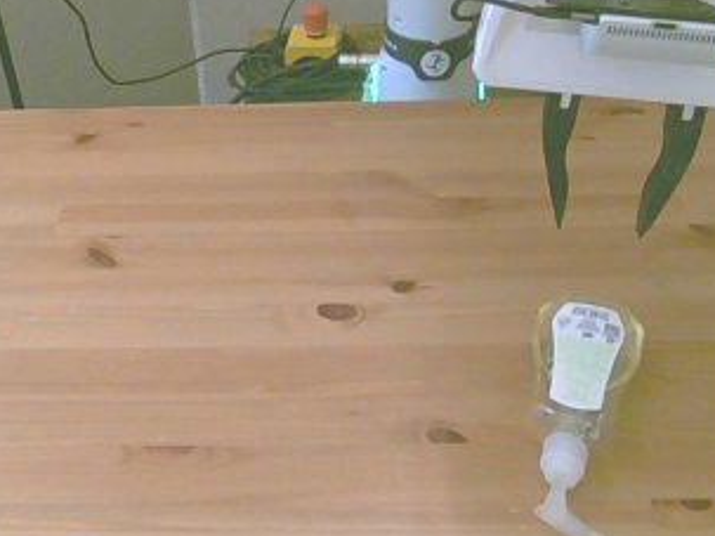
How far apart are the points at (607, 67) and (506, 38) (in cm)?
6.5
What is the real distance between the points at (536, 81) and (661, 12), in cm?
8.3
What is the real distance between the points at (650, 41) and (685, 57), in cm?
2.4
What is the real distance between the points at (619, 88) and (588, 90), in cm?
1.8
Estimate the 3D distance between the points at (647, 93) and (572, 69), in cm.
4.9
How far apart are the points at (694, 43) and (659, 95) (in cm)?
3.7
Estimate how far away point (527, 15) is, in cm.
57.6
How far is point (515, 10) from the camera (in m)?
0.57
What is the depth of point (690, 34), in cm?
56.4
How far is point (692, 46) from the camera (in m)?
0.56
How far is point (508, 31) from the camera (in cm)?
57.9
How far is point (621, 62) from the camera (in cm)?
57.5
